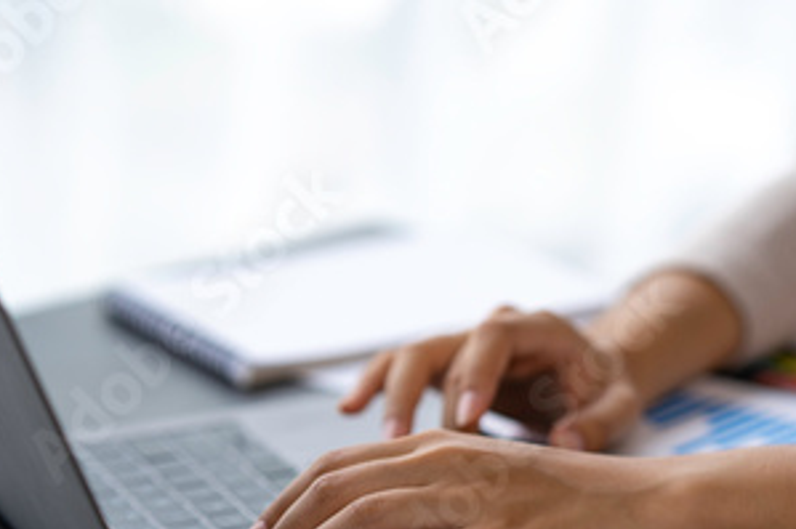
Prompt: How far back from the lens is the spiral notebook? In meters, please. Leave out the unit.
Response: 1.33

